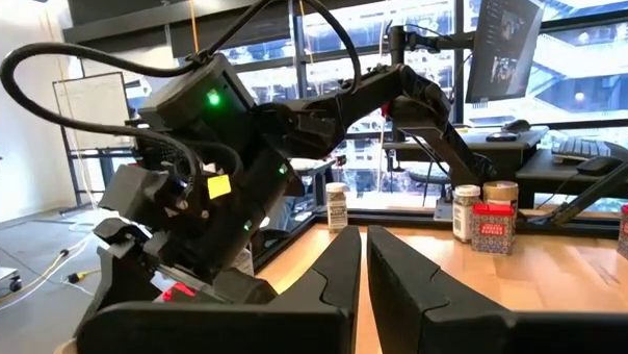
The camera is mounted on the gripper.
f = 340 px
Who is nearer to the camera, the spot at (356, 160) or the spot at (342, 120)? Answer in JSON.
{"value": "spot at (342, 120)"}

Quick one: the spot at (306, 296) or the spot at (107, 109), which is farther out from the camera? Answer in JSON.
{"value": "spot at (107, 109)"}

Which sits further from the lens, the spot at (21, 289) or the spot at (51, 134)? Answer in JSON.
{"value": "spot at (51, 134)"}

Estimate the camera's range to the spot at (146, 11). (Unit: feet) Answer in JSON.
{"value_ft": 12.5}

